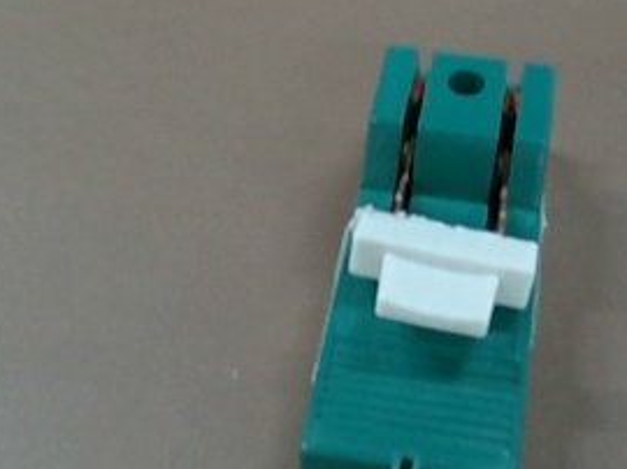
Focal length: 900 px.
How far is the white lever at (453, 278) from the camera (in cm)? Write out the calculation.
Real size: about 3.7 cm
Endpoints: (349, 256), (528, 294)
Apparent size = sqrt((528 - 349)^2 + (294 - 256)^2) = 183 px
Depth = focal length * real size / apparent size = 900 * 3.7 / 183 = 18.2 cm
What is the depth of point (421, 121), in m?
0.201
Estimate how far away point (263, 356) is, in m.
0.220
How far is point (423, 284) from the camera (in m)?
0.178
